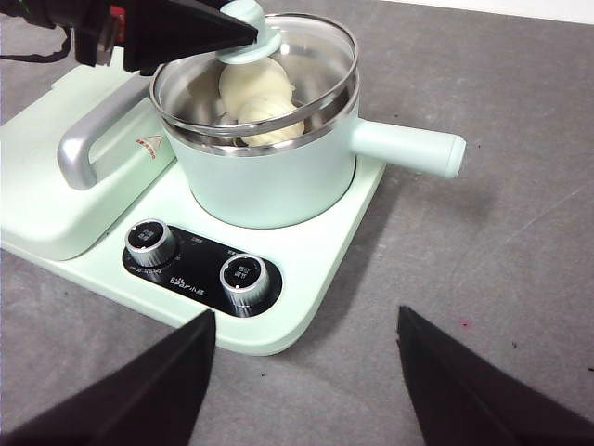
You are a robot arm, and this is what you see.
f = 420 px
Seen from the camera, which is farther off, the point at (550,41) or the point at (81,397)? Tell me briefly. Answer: Farther: the point at (550,41)
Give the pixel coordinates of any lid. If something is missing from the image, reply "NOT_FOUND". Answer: (249,53)
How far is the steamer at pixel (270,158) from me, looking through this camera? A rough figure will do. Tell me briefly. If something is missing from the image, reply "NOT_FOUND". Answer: 281 millimeters.
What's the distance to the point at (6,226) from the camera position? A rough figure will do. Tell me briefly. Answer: Somewhere near 323 millimeters.
